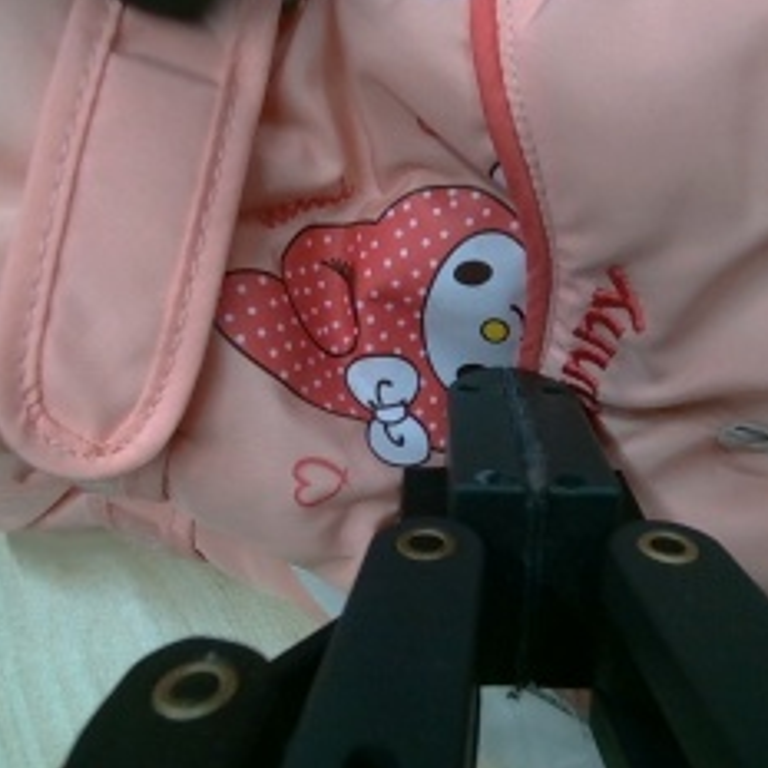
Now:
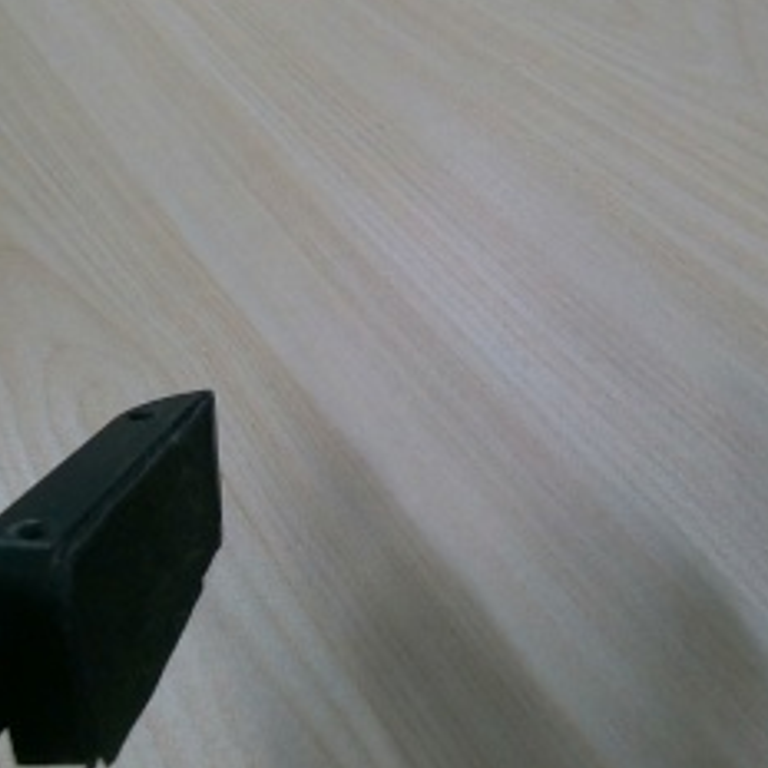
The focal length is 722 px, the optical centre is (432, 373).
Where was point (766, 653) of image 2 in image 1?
out of view
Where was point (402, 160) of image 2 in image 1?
hidden
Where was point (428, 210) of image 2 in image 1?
hidden
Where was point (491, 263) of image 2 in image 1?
hidden
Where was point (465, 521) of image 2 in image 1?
out of view
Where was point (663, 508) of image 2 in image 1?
out of view
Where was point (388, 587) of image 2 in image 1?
out of view
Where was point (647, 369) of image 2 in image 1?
hidden
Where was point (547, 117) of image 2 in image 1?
hidden
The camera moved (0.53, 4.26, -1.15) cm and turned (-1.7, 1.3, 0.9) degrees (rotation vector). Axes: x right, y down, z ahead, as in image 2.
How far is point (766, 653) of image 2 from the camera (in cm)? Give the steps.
Same point in image 1: out of view, so can't triangulate
Estimated depth ~ 11.4 cm
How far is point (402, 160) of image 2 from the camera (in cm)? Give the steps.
Same point in image 1: hidden, so can't triangulate
Estimated depth ~ 17.2 cm
